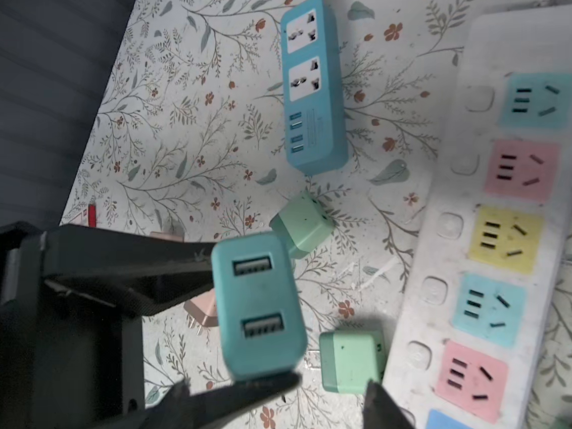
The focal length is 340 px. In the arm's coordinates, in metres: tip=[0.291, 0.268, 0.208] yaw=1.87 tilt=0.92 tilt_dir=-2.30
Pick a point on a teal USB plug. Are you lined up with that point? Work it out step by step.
Teal USB plug: at (259, 310)
Where the gripper would land if it went straight down: (413, 348)
Offset right in the image ≈ -0.006 m
Offset up in the image ≈ 0.023 m
Image right, in the arm's axes = (cos(yaw), sin(yaw)) = (cos(1.87), sin(1.87)) = (-0.295, 0.956)
Image up, in the arm's axes = (-sin(yaw), cos(yaw)) = (-0.956, -0.295)
Move = offset right · image right + offset up · image up = -0.006 · (-0.295, 0.956) + 0.023 · (-0.956, -0.295) = (-0.020, -0.013) m
Target = tip + move = (0.291, 0.268) + (-0.020, -0.013) = (0.271, 0.255) m
Distance to move = √((-0.020)² + (-0.013)²) = 0.024 m
Lined up (within 0.02 m)? 0.024 ≥ 0.02, so no
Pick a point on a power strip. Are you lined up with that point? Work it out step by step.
Power strip: at (464, 352)
Where the gripper would land if it went straight down: (413, 348)
Offset right in the image ≈ 0.030 m
Offset up in the image ≈ -0.001 m
Image right, in the arm's axes = (cos(yaw), sin(yaw)) = (cos(1.87), sin(1.87)) = (-0.295, 0.956)
Image up, in the arm's axes = (-sin(yaw), cos(yaw)) = (-0.956, -0.295)
Move = offset right · image right + offset up · image up = 0.030 · (-0.295, 0.956) + (-0.001) · (-0.956, -0.295) = (-0.008, 0.029) m
Target = tip + move = (0.291, 0.268) + (-0.008, 0.029) = (0.283, 0.297) m
Distance to move = √((-0.008)² + 0.029²) = 0.030 m
Lined up (within 0.02 m)? 0.030 ≥ 0.02, so no
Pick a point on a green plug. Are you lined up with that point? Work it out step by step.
Green plug: at (302, 224)
Where the gripper would land if it went straight down: (413, 348)
Offset right in the image ≈ -0.084 m
Offset up in the image ≈ 0.093 m
Image right, in the arm's axes = (cos(yaw), sin(yaw)) = (cos(1.87), sin(1.87)) = (-0.295, 0.956)
Image up, in the arm's axes = (-sin(yaw), cos(yaw)) = (-0.956, -0.295)
Move = offset right · image right + offset up · image up = -0.084 · (-0.295, 0.956) + 0.093 · (-0.956, -0.295) = (-0.064, -0.108) m
Target = tip + move = (0.291, 0.268) + (-0.064, -0.108) = (0.227, 0.160) m
Distance to move = √((-0.064)² + (-0.108)²) = 0.126 m
Lined up (within 0.02 m)? 0.126 ≥ 0.02, so no
